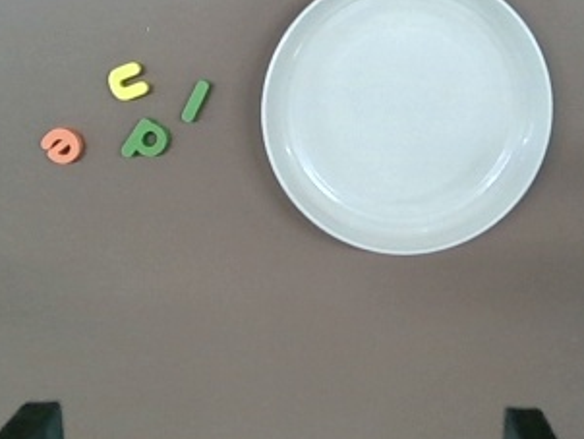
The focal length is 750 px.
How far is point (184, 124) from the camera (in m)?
0.54
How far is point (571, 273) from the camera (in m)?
0.56
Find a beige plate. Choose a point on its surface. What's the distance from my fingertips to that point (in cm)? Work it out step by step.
Where the fingertips would meet: pixel (290, 424), depth ≈ 16.4 cm
Beige plate: pixel (407, 111), depth ≈ 53.0 cm
Ahead = object depth − fingertip depth = 53.0 − 16.4 = 36.6 cm
Right of the fingertips ≈ 5.9 cm
Down from the fingertips ≈ -8.9 cm
Distance = √(ahead² + right² + down²) = √(36.6² + 5.9² + (-8.9)²) = 38.1 cm
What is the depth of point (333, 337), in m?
0.57
